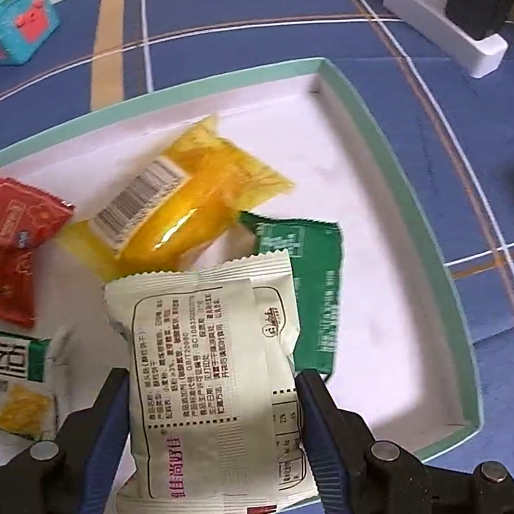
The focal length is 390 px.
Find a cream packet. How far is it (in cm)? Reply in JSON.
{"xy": [212, 386], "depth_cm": 10.9}
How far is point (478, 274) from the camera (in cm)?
18.8
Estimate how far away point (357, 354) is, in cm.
18.5
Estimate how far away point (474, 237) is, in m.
0.195
